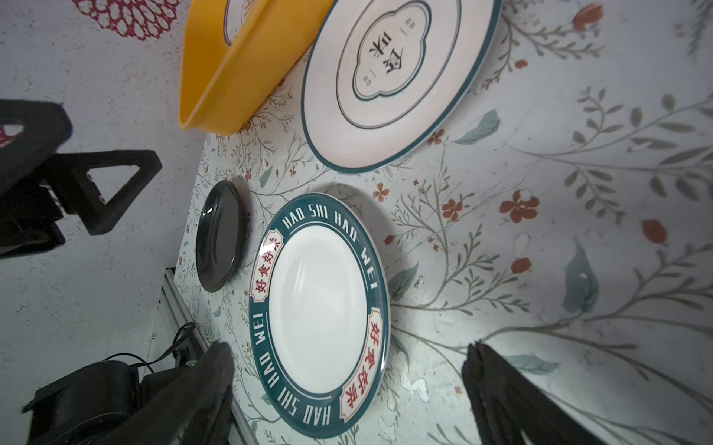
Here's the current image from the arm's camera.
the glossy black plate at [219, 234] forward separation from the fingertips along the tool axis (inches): 10.6
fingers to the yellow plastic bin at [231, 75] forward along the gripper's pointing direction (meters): 0.258
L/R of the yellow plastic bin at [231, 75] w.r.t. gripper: left
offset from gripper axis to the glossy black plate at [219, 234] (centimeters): left: 20.2; down: 10.6
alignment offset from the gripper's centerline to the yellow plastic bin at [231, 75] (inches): left: 5.3; up: 3.7
